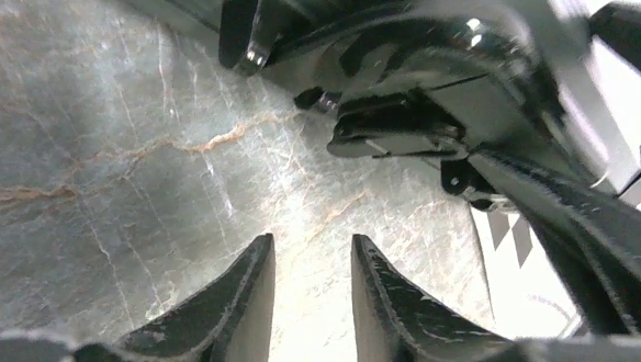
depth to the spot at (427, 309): 0.089 metres
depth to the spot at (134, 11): 0.142 metres
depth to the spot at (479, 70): 0.104 metres
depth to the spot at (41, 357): 0.032 metres
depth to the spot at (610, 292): 0.123 metres
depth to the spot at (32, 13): 0.121 metres
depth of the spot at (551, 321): 0.429 metres
